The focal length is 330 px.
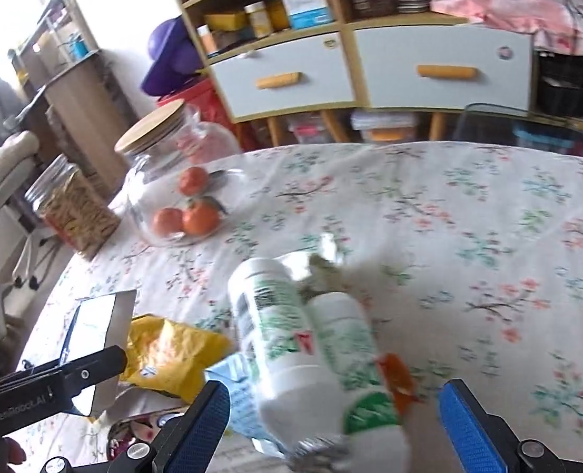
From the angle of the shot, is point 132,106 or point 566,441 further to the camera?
point 132,106

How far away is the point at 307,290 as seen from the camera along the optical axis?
0.194m

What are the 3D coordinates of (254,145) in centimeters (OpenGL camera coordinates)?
(-13.0, 30.9, -106.5)

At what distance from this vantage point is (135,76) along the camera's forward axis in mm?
1221

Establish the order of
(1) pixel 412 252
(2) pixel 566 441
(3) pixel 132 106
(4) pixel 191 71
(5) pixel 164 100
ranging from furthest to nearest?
(3) pixel 132 106
(5) pixel 164 100
(4) pixel 191 71
(1) pixel 412 252
(2) pixel 566 441

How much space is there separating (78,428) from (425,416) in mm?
303

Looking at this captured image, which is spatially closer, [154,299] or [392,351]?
[392,351]

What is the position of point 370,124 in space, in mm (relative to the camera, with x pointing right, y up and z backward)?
(186, 285, -764)

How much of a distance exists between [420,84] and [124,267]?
645 millimetres

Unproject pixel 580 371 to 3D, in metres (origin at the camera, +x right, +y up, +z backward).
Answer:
(0.176, -0.074, -0.126)

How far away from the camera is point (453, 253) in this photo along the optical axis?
0.727 ft

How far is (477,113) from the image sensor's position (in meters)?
0.473

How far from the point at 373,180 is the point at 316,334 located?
204 millimetres

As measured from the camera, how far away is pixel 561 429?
0.361ft

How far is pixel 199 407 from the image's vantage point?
8.8 centimetres

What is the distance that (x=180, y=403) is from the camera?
204 mm

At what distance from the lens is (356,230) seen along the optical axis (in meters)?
0.269

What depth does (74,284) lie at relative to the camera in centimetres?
39.3

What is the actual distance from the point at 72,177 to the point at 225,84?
547mm

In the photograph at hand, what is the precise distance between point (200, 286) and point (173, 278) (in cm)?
4.4

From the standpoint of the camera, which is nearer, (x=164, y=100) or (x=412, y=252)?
(x=412, y=252)

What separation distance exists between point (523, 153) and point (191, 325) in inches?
14.35

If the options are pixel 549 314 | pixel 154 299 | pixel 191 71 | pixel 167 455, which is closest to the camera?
pixel 167 455
